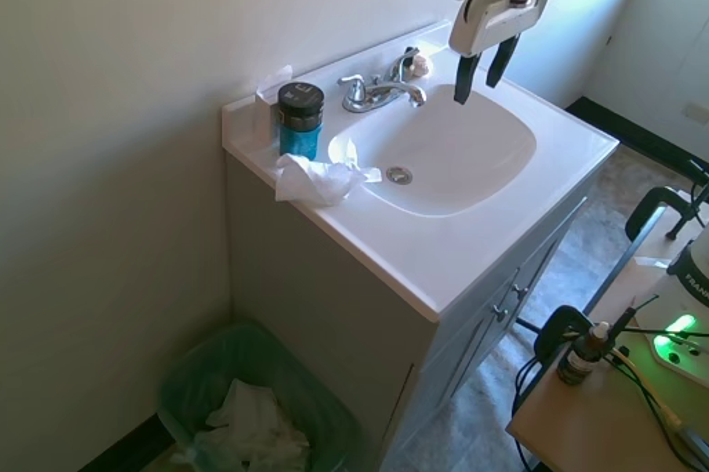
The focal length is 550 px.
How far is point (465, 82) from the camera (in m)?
0.807
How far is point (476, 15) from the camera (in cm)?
70.3
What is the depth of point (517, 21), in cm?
78.9
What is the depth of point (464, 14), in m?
0.705
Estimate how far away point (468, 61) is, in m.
0.780
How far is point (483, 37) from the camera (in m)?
0.739
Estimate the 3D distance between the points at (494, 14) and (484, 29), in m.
0.024
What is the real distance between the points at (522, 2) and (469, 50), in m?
0.101
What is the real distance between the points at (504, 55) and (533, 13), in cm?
7.5
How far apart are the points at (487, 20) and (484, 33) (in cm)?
2.1
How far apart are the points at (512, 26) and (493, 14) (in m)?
0.076
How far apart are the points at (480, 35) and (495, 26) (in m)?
0.035
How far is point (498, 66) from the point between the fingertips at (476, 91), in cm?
5.3
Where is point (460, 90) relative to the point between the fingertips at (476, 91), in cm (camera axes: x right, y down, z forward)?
-3.4, 0.5, -4.1
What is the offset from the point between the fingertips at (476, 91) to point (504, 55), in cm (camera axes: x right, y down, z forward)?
4.0, -5.3, -1.4
